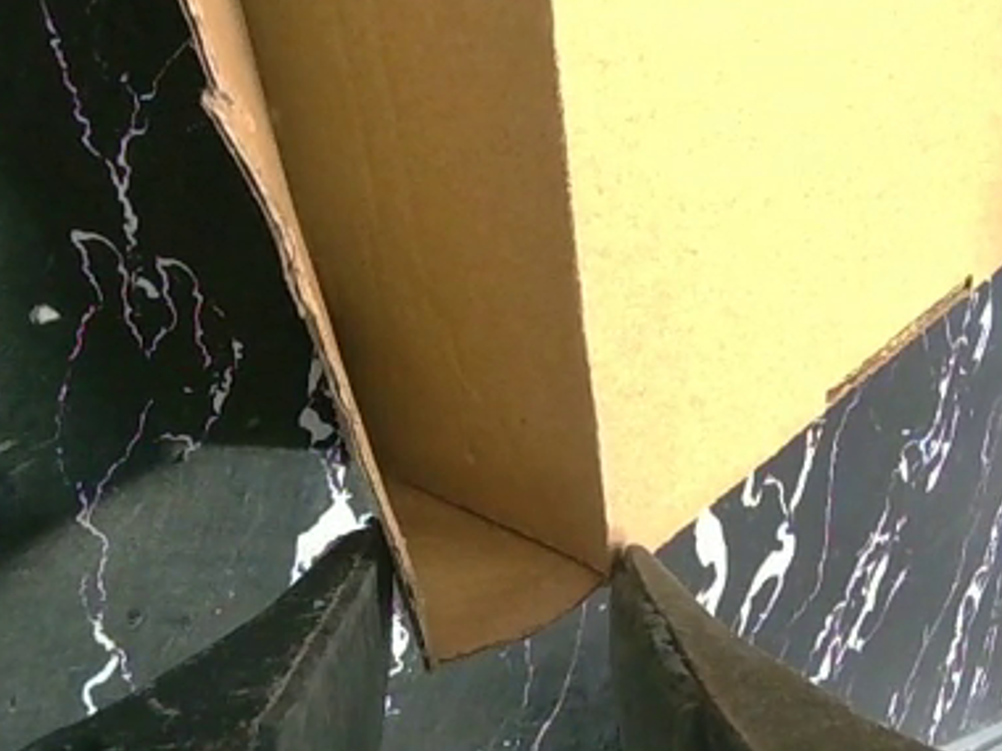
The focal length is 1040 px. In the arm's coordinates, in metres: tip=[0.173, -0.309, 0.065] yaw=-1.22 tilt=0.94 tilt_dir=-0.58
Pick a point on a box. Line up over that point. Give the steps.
Box: pixel (620, 106)
Going straight down, the gripper lands at: (498, 567)
Gap right in the image ≈ 0.005 m
Gap up in the image ≈ 0.064 m
Image right, in the arm's axes = (cos(yaw), sin(yaw)) = (cos(-1.22), sin(-1.22)) = (0.344, -0.939)
Image up, in the arm's axes = (-sin(yaw), cos(yaw)) = (0.939, 0.344)
Move = gap right × image right + gap up × image up = 0.005 × (0.344, -0.939) + 0.064 × (0.939, 0.344) = (0.062, 0.017) m
Goal = tip + move = (0.173, -0.309) + (0.062, 0.017) = (0.235, -0.292) m
Distance to move = √(0.062² + 0.017²) = 0.064 m
Lined up already (within 0.02 m)? 0.064 ≥ 0.02, so no
